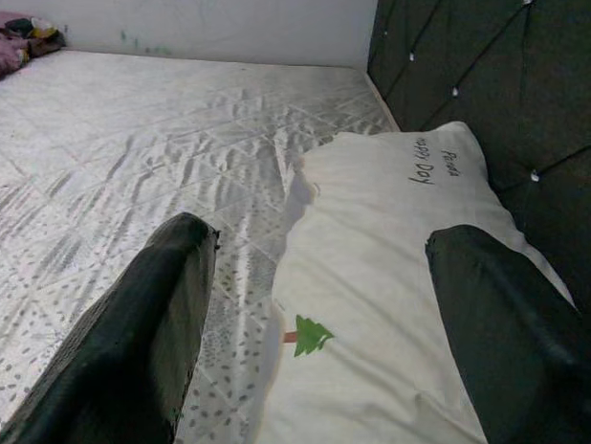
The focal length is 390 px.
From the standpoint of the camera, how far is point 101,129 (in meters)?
0.882

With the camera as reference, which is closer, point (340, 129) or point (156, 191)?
point (156, 191)

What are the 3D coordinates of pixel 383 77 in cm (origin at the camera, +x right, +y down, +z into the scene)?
(26.2, -42.5, 113.5)

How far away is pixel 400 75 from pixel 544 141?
0.587m

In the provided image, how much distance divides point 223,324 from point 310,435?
22.6 cm

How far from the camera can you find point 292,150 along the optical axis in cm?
87.3

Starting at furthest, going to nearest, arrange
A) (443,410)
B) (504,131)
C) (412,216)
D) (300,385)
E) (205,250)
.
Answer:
(504,131), (412,216), (300,385), (443,410), (205,250)

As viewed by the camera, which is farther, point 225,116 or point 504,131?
point 225,116

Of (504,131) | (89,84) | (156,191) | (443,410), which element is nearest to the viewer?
(443,410)

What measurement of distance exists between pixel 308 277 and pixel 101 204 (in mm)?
447

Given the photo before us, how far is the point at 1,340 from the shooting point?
1.513 ft

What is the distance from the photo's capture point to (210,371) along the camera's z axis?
0.456 meters

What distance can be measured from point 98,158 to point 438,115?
69.9 centimetres

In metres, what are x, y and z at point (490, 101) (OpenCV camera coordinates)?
(0.306, -0.188, 0.603)

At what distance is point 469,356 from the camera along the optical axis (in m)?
0.085

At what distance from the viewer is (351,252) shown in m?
0.410

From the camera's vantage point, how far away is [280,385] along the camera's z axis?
0.348 meters

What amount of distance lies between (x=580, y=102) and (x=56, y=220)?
0.752 metres

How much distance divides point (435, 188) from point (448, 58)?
0.410 m

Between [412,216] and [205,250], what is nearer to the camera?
[205,250]

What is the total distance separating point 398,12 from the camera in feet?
3.371

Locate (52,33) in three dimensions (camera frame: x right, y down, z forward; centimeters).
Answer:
(-79.3, -61.3, 124.5)

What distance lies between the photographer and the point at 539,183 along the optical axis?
1.623ft
